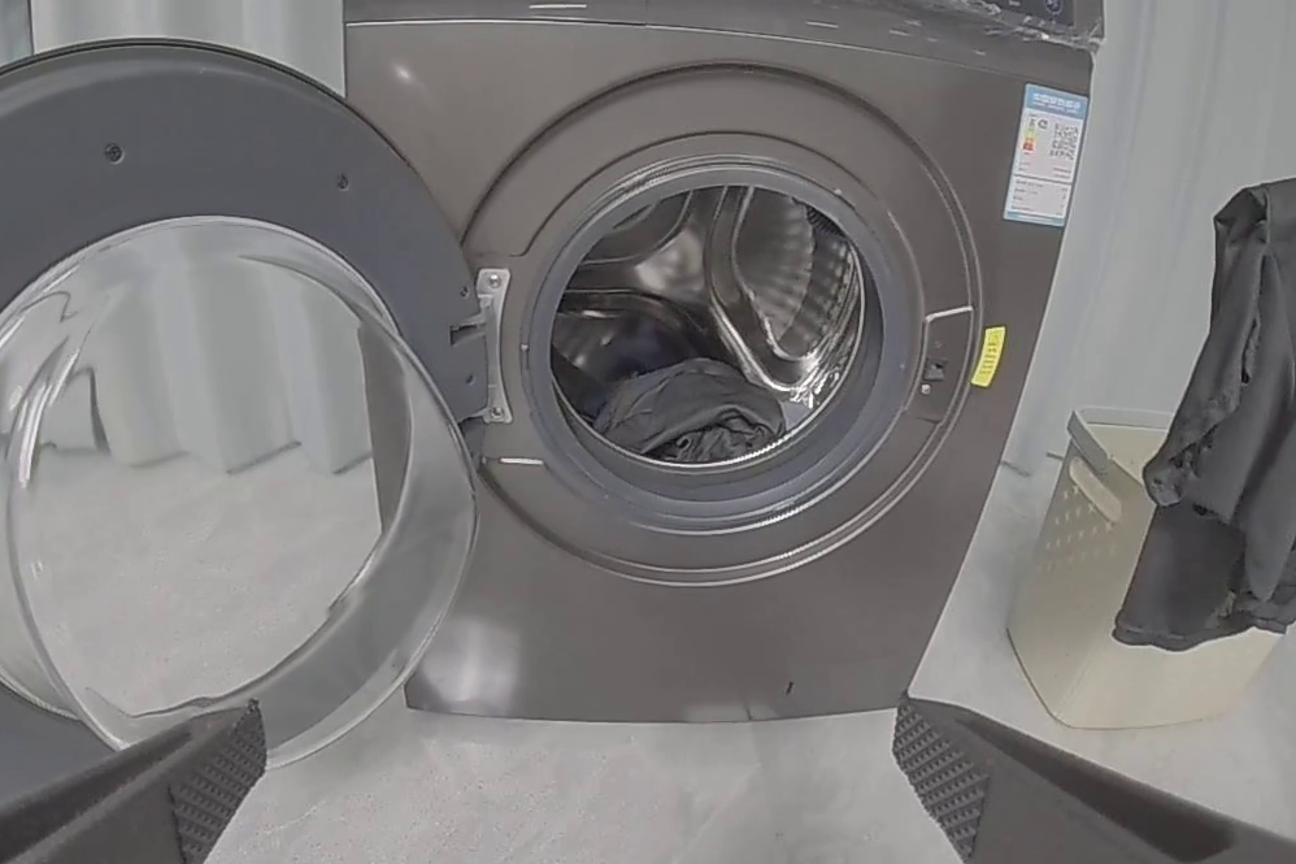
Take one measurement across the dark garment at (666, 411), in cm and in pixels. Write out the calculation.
True size ~ 19.5 cm
Edges: (601, 411), (781, 411)
Apparent size = 781 - 601 = 180 px
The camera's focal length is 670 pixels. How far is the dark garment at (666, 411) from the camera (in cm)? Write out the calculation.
Depth = focal length * true size / apparent size = 670 * 19.5 / 180 = 72.6 cm
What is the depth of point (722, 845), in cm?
58.4
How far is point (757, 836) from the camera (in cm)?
59.2
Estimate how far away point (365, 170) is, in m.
0.37
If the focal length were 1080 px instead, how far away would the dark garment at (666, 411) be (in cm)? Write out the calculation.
Depth = focal length * true size / apparent size = 1080 * 19.5 / 180 = 117.0 cm
